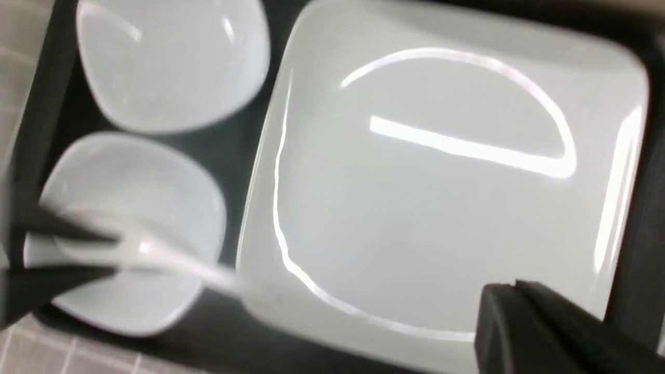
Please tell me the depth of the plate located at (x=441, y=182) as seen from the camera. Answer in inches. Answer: approximately 12.7 inches
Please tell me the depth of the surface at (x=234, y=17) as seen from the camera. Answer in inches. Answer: approximately 13.0 inches
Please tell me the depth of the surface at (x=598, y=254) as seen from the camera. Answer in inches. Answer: approximately 12.0 inches
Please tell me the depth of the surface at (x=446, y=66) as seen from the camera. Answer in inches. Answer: approximately 12.8 inches
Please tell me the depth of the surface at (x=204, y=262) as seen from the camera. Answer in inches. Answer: approximately 12.7 inches
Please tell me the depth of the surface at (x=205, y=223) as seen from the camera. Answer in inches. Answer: approximately 12.7 inches
